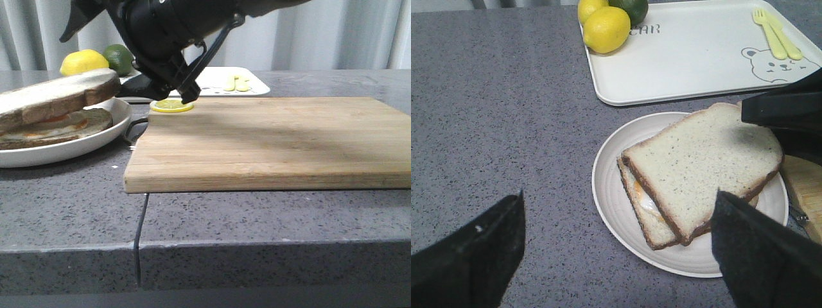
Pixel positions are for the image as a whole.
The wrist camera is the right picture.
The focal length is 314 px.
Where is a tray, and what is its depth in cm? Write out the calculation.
Pixel: (687, 58)
Edges: (588, 60), (804, 35)
Size in pixels = sqrt((804 - 588)^2 + (60 - 35)^2) = 217 px
True size ≈ 37.3 cm
Depth = focal length * true size / size in pixels = 314 * 37.3 / 217 = 54.0 cm
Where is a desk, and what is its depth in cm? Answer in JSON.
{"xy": [494, 109], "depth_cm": 42.6}
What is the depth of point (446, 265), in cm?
6.5
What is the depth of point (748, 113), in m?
0.266
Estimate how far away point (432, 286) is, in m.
0.062
